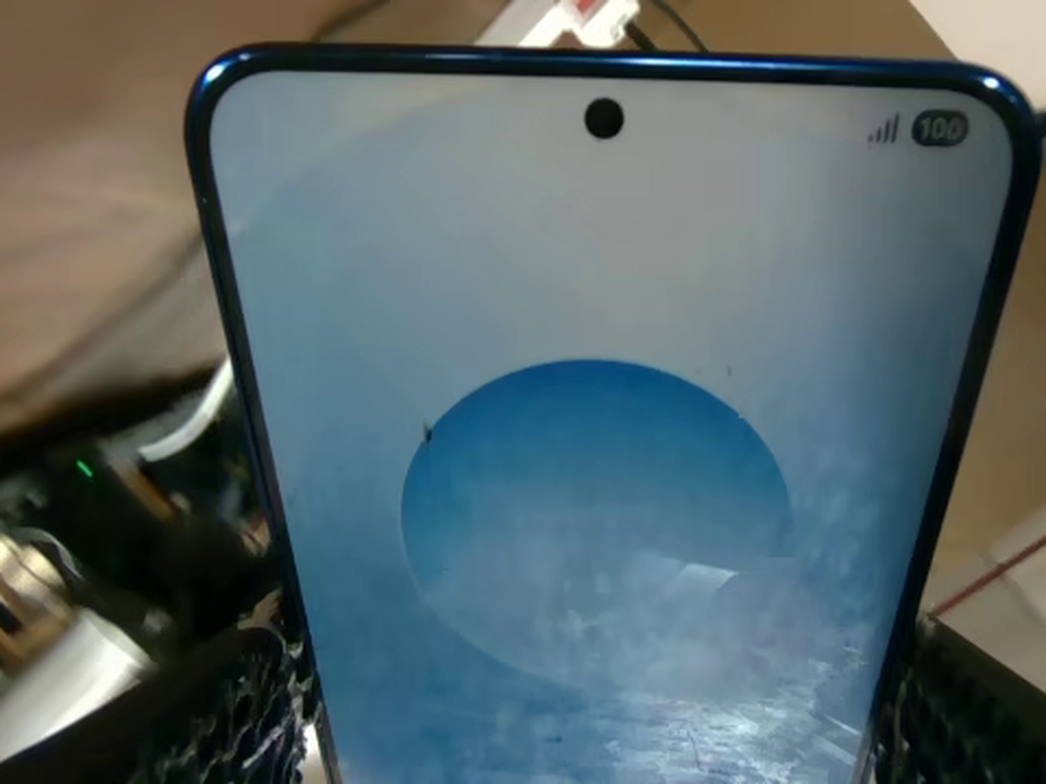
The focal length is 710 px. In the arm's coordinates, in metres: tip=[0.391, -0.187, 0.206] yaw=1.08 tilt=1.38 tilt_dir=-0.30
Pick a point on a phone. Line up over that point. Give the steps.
Phone: pixel (600, 436)
Spot straight below the gripper: (597, 643)
Error right in the image ≈ 0.023 m
Error up in the image ≈ 0.011 m
Image right, in the arm's axes = (cos(yaw), sin(yaw)) = (cos(1.08), sin(1.08)) = (0.471, 0.882)
Image up, in the arm's axes = (-sin(yaw), cos(yaw)) = (-0.882, 0.471)
Move = error right * image right + error up * image up = 0.023 * (0.471, 0.882) + 0.011 * (-0.882, 0.471) = (0.001, 0.025) m
Target = tip + move = (0.391, -0.187) + (0.001, 0.025) = (0.392, -0.162) m
Length of the move = sqrt(0.001^2 + 0.025^2) = 0.025 m
Lined up already (within 0.02 m)? 0.025 >= 0.02, so no
